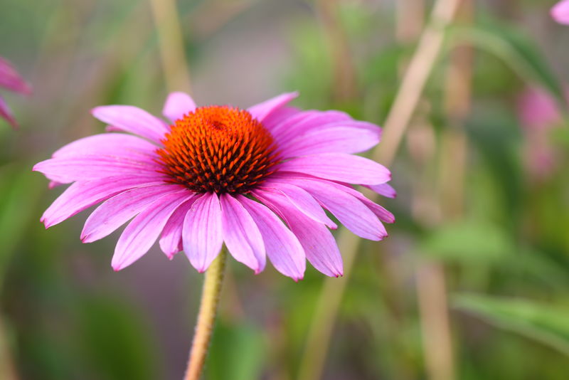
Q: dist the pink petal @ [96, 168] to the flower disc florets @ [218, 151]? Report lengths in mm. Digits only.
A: 36
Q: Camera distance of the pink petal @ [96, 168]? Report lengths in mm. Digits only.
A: 246
